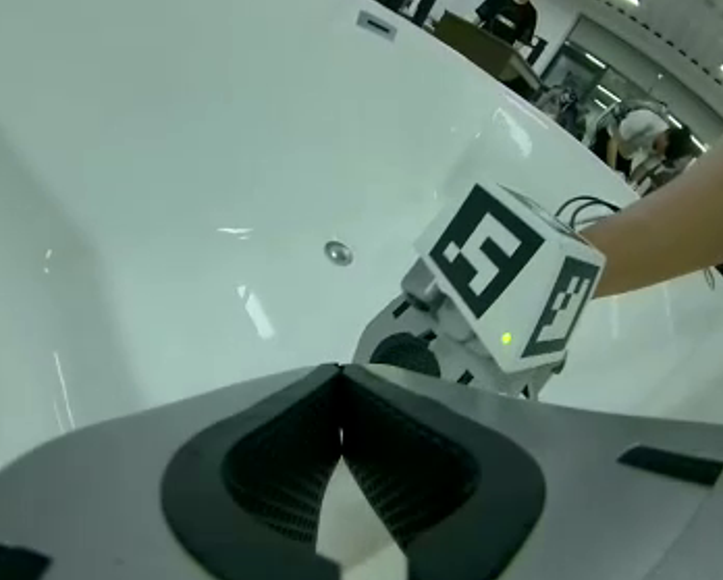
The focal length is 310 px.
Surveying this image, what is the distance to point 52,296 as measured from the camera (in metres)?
0.297

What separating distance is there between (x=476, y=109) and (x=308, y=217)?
0.688 m

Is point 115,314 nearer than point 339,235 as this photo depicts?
Yes

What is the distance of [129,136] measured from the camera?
319 millimetres

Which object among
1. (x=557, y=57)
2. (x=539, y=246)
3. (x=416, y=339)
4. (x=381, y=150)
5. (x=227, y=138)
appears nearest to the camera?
(x=539, y=246)

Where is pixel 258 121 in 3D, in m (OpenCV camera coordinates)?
(-0.168, -0.270, 0.444)

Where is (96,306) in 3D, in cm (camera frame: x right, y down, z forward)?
(-34.9, 4.0, 34.5)

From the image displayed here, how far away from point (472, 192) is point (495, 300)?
58 millimetres

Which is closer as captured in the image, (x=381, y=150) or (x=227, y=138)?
(x=227, y=138)

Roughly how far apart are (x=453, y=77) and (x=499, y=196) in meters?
0.769

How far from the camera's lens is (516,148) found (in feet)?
3.040

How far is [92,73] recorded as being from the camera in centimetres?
23.2

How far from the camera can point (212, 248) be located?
20.08 inches

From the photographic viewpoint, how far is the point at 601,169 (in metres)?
0.829

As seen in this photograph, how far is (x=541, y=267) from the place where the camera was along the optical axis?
135mm

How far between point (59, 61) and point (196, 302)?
375mm

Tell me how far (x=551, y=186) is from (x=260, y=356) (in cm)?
98.7

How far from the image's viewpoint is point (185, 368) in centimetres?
38.7

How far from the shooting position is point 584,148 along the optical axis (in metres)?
0.838

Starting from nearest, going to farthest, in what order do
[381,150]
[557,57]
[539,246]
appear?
[539,246], [381,150], [557,57]

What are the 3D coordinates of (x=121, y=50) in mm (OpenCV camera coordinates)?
(-285, -268, 237)

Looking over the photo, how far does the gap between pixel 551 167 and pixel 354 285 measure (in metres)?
0.777

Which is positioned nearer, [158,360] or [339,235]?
[158,360]
